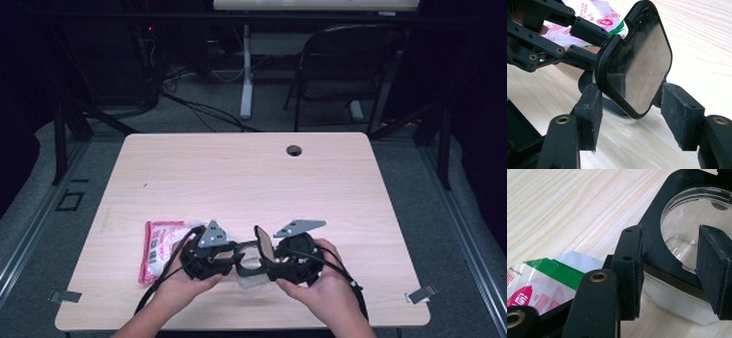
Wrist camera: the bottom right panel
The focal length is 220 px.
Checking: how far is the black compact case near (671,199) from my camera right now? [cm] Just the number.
11.5
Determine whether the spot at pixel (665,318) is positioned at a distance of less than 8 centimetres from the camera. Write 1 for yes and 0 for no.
0
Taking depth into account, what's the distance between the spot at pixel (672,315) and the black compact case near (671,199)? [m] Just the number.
0.100
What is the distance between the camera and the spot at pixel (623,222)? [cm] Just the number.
21.8
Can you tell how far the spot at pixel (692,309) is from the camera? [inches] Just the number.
6.5
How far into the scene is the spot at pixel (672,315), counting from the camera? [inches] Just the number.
6.9
